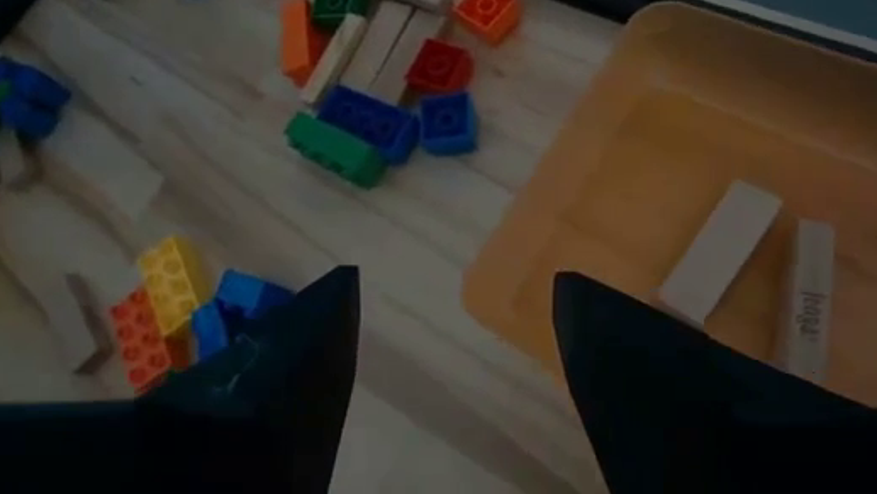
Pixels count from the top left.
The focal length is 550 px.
- the small blue block at x=448, y=114_width: 3.4 centimetres.
- the red block at x=441, y=70_width: 3.9 centimetres.
- deeper of the orange block at x=491, y=5 and the orange tray at x=720, y=104: The orange block.
- the orange tray at x=720, y=104 to the red block at x=441, y=70 straight line: 16.4 centimetres.
